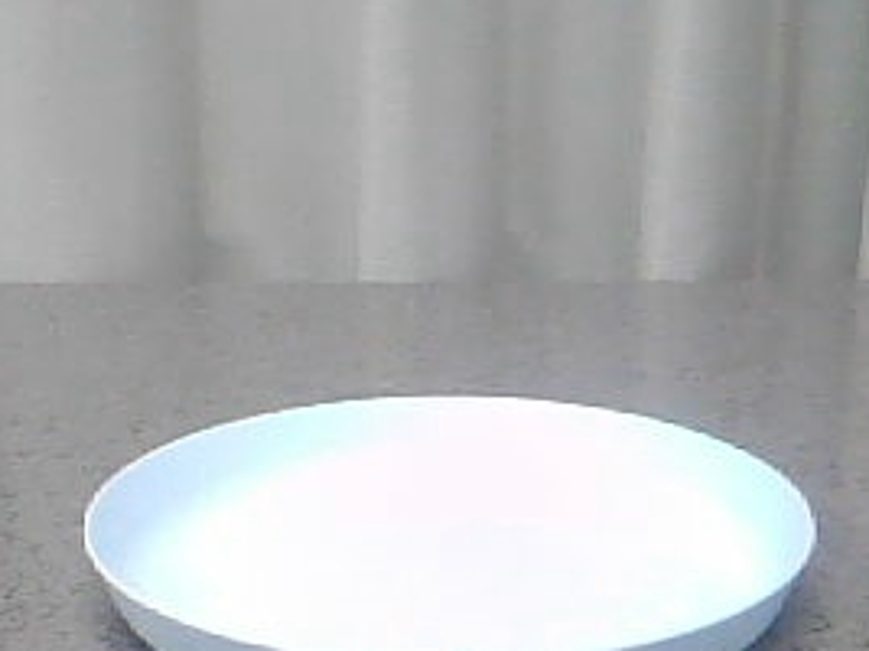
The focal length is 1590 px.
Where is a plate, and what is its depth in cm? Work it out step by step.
Position in the image: (320, 558)
Endpoints: (92, 559), (805, 559)
Size in pixels = 805 - 92 = 713 px
Real size ≈ 17.3 cm
Depth = focal length · real size / size in pixels = 1590 · 17.3 / 713 = 38.6 cm
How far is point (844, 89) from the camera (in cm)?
73.6
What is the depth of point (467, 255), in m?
0.741
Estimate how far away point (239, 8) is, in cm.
71.3
